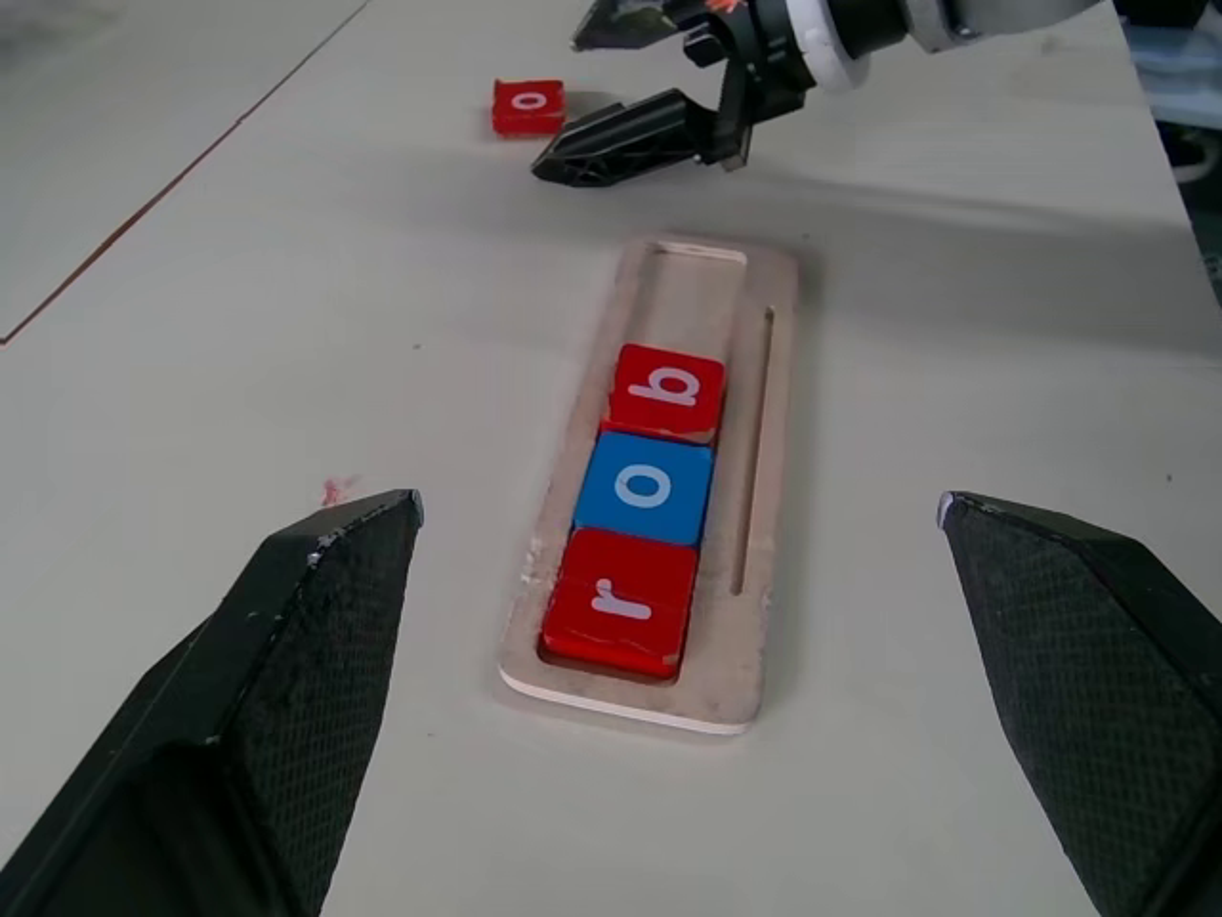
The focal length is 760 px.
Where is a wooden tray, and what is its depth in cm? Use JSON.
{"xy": [701, 297], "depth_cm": 24.2}
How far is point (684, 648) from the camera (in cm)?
16.9
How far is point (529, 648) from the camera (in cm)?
16.9
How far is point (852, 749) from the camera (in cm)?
16.1
